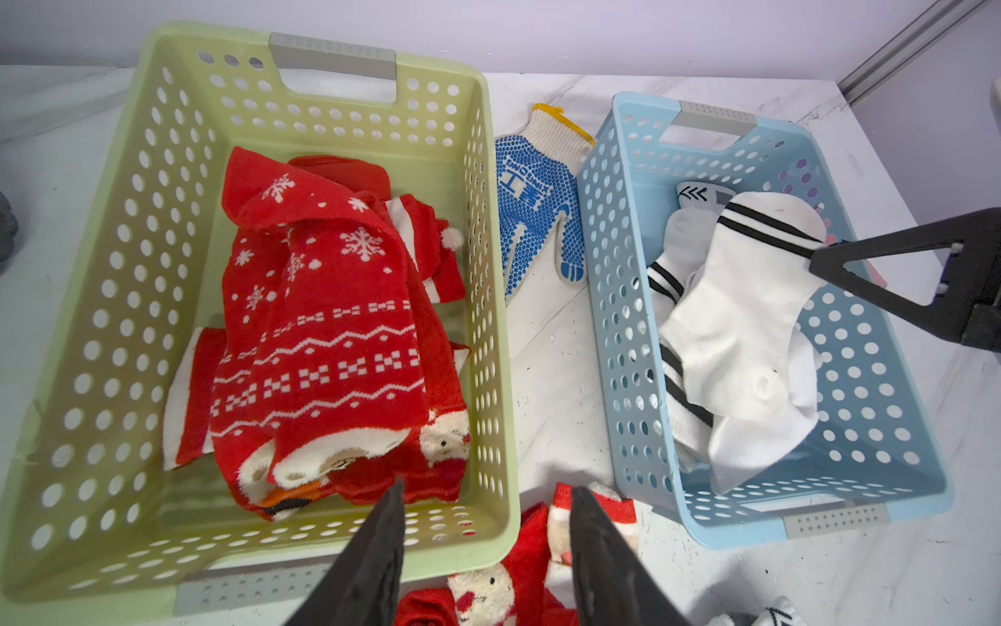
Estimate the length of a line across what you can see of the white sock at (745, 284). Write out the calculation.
Actual size ≈ 16.0 cm
Edges: (717, 414), (766, 193)
Apparent size = √((766 − 717)² + (414 − 193)²) = 226 px
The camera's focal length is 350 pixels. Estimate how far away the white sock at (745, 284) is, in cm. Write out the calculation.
Depth = focal length × actual size ÷ apparent size = 350 × 16.0 ÷ 226 = 24.8 cm
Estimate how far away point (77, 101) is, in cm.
27.3
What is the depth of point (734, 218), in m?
0.27
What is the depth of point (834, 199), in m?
0.30
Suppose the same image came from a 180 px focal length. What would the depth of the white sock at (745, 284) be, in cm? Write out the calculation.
Depth = focal length × actual size ÷ apparent size = 180 × 16.0 ÷ 226 = 12.7 cm
